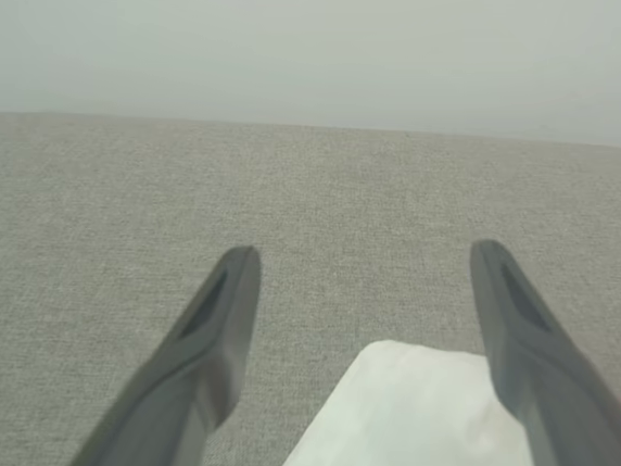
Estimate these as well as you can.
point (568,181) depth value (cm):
36.7
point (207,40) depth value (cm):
57.7
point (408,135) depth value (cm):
43.3
